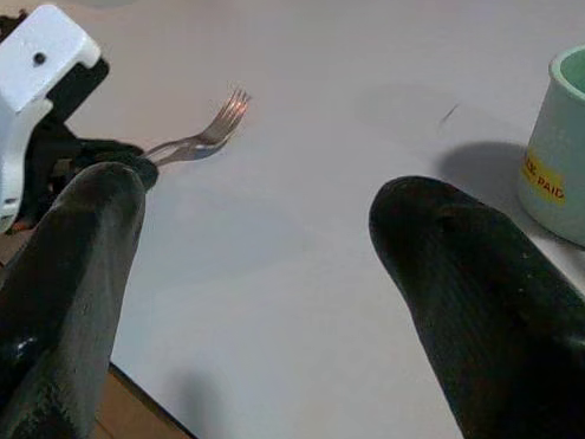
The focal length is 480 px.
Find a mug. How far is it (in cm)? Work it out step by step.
Position in the image: (573, 147)
Edge pixels: (561, 53), (561, 237)
Span in pixels = 237 - 53 = 184 px
True span: about 9.0 cm
Depth = focal length * true span / span in pixels = 480 * 9.0 / 184 = 23.5 cm
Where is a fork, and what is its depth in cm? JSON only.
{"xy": [205, 135], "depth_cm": 34.6}
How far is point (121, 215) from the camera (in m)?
0.089
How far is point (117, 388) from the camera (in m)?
0.205
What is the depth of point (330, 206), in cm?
27.5
